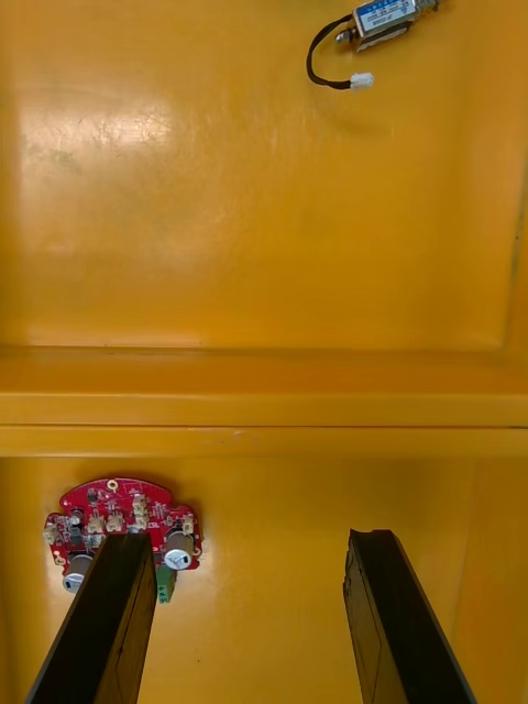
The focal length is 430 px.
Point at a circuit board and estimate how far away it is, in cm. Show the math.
Position in the image: (87, 517)
Edge pixels: (44, 527), (196, 522)
Apparent size = sqrt((196 - 44)^2 + (527 - 522)^2) = 152 px
Actual size ≈ 9.0 cm
Depth = focal length * actual size / apparent size = 430 * 9.0 / 152 = 25.5 cm
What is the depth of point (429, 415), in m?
0.19
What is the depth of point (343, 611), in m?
0.29
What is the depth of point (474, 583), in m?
0.28
